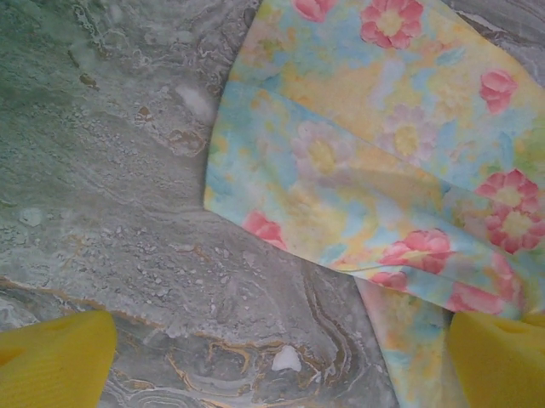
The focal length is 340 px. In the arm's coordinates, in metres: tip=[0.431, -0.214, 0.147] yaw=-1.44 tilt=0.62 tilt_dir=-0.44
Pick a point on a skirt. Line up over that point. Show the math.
Skirt: at (383, 170)
Spot straight below the gripper: (209, 272)
Gap right in the picture ~ 0.128 m
Gap up in the picture ~ 0.071 m
Picture right, in the arm's axes = (cos(yaw), sin(yaw)) = (cos(-1.44), sin(-1.44)) = (0.130, -0.991)
Picture up, in the arm's axes = (-sin(yaw), cos(yaw)) = (0.991, 0.130)
Move = gap right * picture right + gap up * picture up = 0.128 * (0.130, -0.991) + 0.071 * (0.991, 0.130) = (0.087, -0.118) m
Goal = tip + move = (0.431, -0.214) + (0.087, -0.118) = (0.518, -0.332) m
Length of the move = sqrt(0.087**2 + (-0.118)**2) = 0.147 m
Lined up before moving (within 0.02 m)? 0.147 >= 0.02, so no
